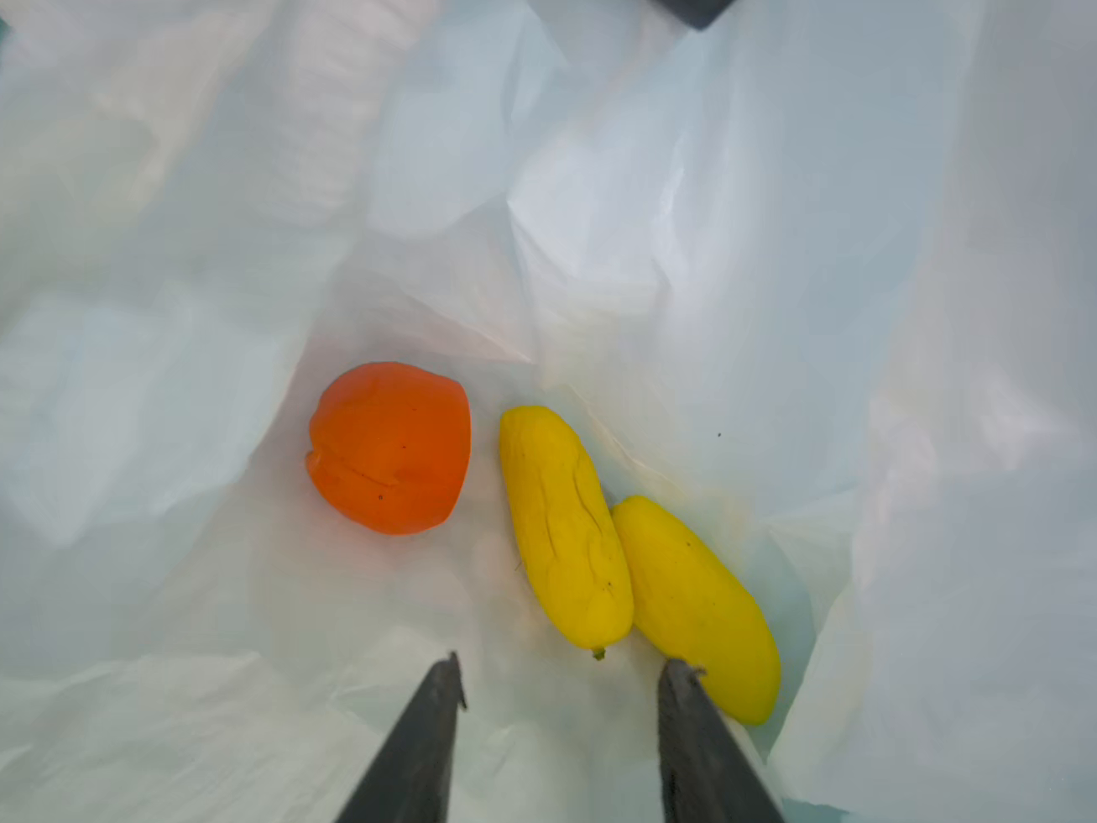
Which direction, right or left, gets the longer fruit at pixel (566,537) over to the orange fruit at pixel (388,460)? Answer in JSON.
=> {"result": "left"}
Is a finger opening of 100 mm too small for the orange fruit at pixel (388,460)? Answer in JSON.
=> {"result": false}
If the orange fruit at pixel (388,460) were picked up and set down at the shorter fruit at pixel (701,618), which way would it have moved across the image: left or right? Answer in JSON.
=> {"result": "right"}
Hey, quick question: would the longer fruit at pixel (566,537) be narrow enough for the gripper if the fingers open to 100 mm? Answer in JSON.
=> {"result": true}
